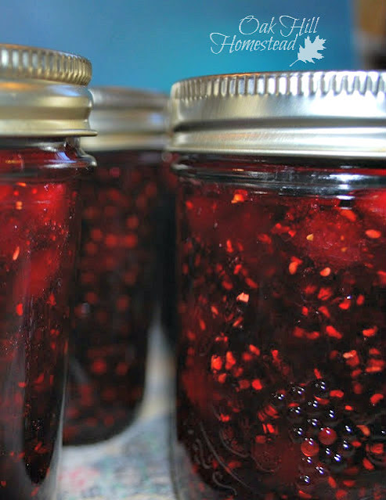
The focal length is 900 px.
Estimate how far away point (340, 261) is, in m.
0.20
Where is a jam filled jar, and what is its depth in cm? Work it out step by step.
Pixel: (114, 263)
Edges: (99, 438), (133, 91)
Size in the image = sqrt((133 - 99)^2 + (438 - 91)^2) = 349 px
Actual size: about 10.3 cm
Distance from the camera = focal length * actual size / size in the image = 900 * 10.3 / 349 = 26.6 cm
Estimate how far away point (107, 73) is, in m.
0.31
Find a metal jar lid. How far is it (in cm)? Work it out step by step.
Pixel: (127, 120)
Edges: (90, 121), (165, 117)
Size in the image = sqrt((165 - 90)^2 + (121 - 117)^2) = 75 px
Actual size: about 2.2 cm
Distance from the camera = focal length * actual size / size in the image = 900 * 2.2 / 75 = 26.4 cm
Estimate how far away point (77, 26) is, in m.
0.29
